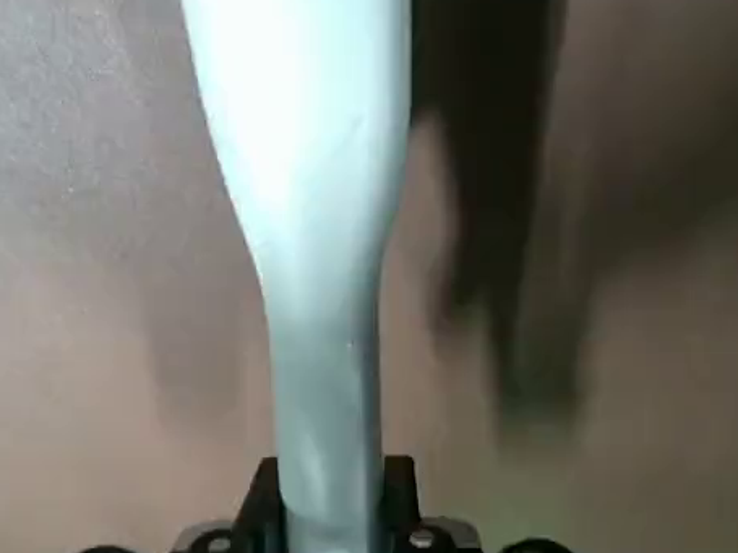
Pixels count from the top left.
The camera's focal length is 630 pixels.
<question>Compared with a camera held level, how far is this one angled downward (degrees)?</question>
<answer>57</answer>
